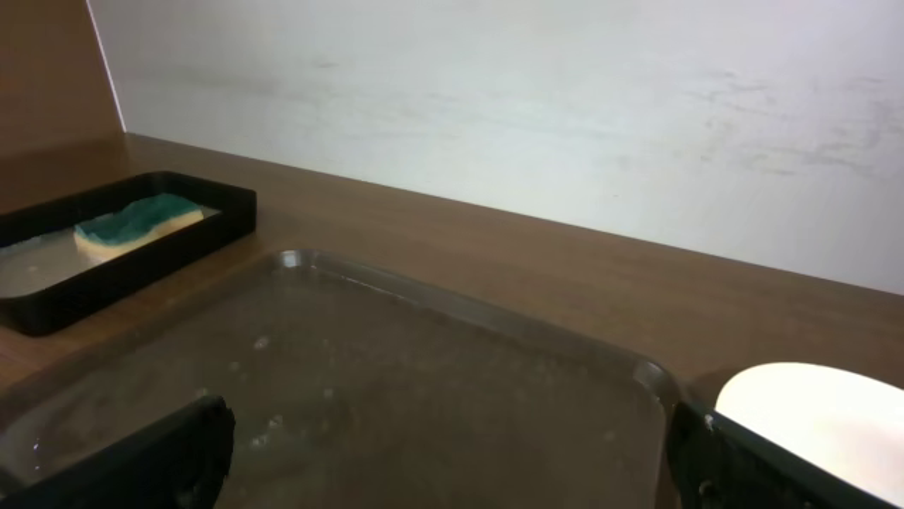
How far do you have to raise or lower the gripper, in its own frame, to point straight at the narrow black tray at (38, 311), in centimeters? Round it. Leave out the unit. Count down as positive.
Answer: 12
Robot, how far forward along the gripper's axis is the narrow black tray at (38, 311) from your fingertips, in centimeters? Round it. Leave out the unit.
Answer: 24
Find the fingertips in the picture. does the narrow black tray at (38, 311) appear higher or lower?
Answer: higher
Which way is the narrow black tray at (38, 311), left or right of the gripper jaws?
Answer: left
